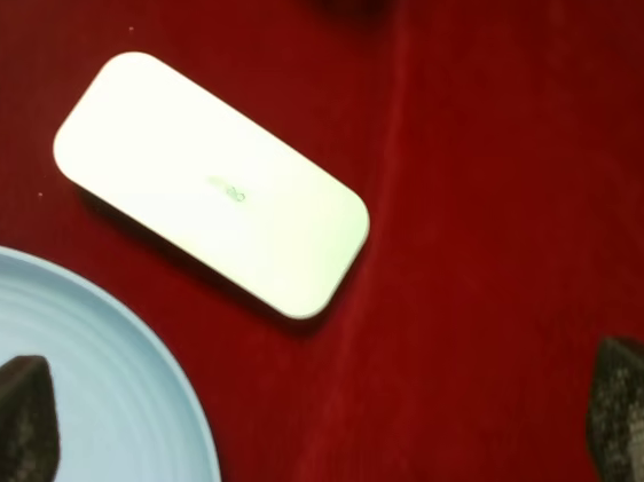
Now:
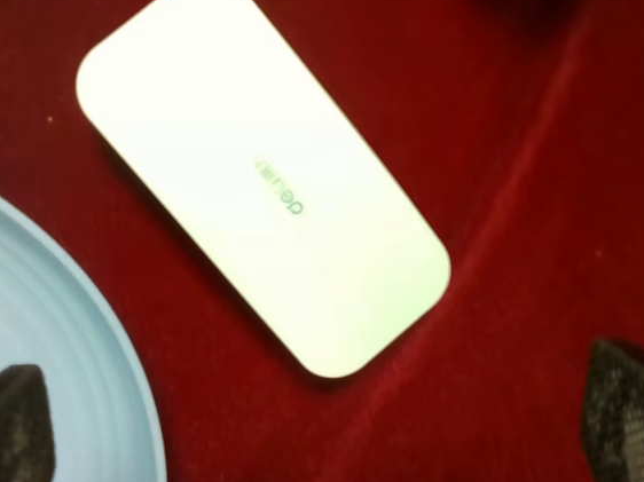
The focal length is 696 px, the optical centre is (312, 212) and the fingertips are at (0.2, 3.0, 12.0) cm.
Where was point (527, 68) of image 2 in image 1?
[374, 52]
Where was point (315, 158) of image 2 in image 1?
[244, 159]
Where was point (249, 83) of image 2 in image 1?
[180, 120]
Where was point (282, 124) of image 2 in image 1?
[213, 142]
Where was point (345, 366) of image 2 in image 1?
[312, 302]
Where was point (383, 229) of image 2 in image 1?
[308, 194]
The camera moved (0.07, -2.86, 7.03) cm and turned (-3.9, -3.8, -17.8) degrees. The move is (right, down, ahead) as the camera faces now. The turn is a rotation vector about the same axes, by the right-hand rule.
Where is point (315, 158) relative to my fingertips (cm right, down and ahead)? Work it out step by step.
Match in image 1: (244, 159)
Lens distortion: small
Without the rotation = (244, 159) rotated by (3.9, 3.8, 17.8) degrees = (316, 101)
Disparity in y = 101 - 158 = -57 px
Pixels from centre = 101 - 212 = -111 px
Depth = (focal length × move down - pixels from centre × move ahead) / disparity = (696 × (-2.86) - (-111) × 7.03) / (-57) = (-1990.56 - (-780.33)) / (-57) = -1210.23 / (-57) = 21.2 cm
Right of the camera = (x - centre x) × depth / focal length = (315 - 312) × 21.2 / 696 = 0.1 cm
Down from the camera = (y - centre y) × depth / focal length = (158 - 212) × 21.2 / 696 = -1.6 cm
From the fingertips = (right, down, depth) - fingertips = (0.1, -1.6, 21.2) - (0.2, 3.0, 12.0) = (-0.1, -4.6, 9.2) cm
If I closed now, would that point be between the fingertips? no
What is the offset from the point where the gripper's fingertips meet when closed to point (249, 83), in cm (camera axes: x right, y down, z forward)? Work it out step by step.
Match in image 1: (180, 120)
Lens distortion: small
Without the rotation = (180, 120) rotated by (3.9, 3.8, 17.8) degrees = (267, 44)
Disparity in y = 44 - 83 = -39 px
Pixels from centre = 44 - 212 = -168 px
Depth = (focal length × move down - pixels from centre × move ahead) / disparity = (696 × (-2.86) - (-168) × 7.03) / (-39) = (-1990.56 - (-1181.04)) / (-39) = -809.52 / (-39) = 20.8 cm
Right of the camera = (x - centre x) × depth / focal length = (249 - 312) × 20.8 / 696 = -1.9 cm
Down from the camera = (y - centre y) × depth / focal length = (83 - 212) × 20.8 / 696 = -3.9 cm
From the fingertips = (right, down, depth) - fingertips = (-1.9, -3.9, 20.8) - (0.2, 3.0, 12.0) = (-2.1, -6.9, 8.8) cm
If I closed now, would that point be between the fingertips? no
